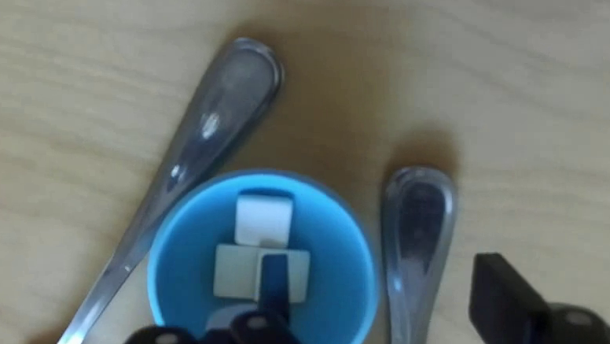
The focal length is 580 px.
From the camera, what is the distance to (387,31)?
0.19 m

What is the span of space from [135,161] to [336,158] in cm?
7.0

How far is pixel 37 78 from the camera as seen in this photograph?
0.20m

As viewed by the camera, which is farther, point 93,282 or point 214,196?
point 93,282

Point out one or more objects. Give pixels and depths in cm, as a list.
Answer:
- knife (418, 231): 19.8 cm
- fork (181, 166): 19.6 cm
- round cup (342, 245): 18.8 cm

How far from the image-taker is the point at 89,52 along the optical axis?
19.4cm

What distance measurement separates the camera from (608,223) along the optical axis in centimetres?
20.4

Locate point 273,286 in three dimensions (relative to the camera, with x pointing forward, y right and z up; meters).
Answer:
(0.141, -0.008, -0.028)

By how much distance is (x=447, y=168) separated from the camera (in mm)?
200

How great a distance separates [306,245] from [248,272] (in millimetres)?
22

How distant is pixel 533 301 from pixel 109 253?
14.2cm

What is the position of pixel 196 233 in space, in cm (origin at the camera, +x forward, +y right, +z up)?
(18.8, -3.6, -2.0)

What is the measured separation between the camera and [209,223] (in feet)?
0.63

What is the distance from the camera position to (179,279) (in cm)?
18.5

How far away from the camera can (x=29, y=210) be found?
20.2 cm

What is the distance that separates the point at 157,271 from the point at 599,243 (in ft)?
0.50
